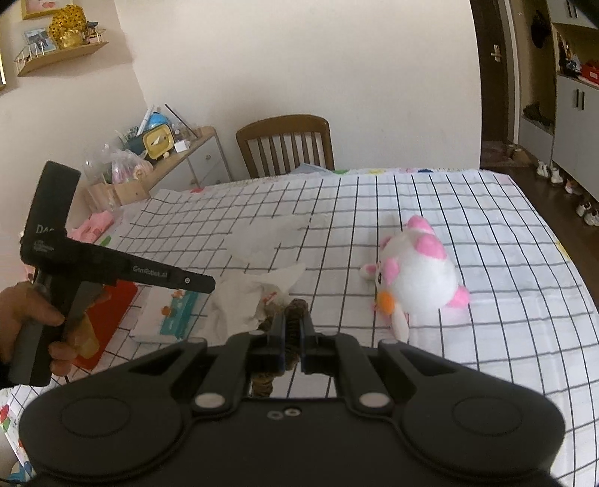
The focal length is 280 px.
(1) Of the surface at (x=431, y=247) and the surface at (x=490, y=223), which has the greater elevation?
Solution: the surface at (x=431, y=247)
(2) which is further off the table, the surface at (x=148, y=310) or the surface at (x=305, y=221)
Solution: the surface at (x=148, y=310)
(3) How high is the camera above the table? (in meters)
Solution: 0.262 m
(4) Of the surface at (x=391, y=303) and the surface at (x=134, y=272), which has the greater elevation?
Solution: the surface at (x=134, y=272)
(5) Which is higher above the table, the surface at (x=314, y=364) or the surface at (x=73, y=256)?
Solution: the surface at (x=73, y=256)
